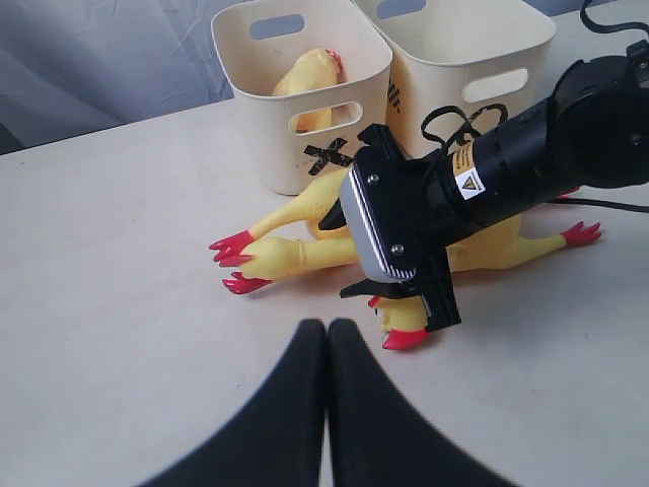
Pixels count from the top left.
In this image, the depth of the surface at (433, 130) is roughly 579 millimeters.
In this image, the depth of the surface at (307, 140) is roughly 535 millimeters.
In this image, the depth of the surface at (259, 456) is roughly 65 millimeters.
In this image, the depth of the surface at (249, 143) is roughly 565 millimeters.
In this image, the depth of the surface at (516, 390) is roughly 418 millimeters.
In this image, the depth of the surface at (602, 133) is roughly 254 millimeters.
